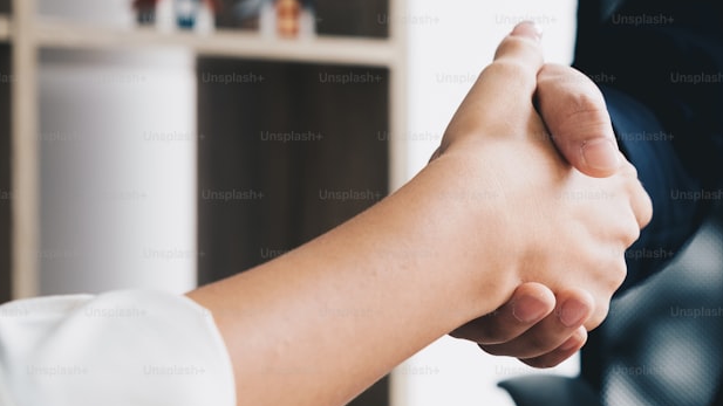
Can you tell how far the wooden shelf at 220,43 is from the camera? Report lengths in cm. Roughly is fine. It's about 129 cm away.
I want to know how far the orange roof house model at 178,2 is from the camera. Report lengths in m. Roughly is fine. Somewhere near 1.31 m.
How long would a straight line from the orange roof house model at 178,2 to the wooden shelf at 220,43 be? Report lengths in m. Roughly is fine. Roughly 0.05 m.
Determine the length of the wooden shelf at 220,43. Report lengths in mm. About 285 mm.
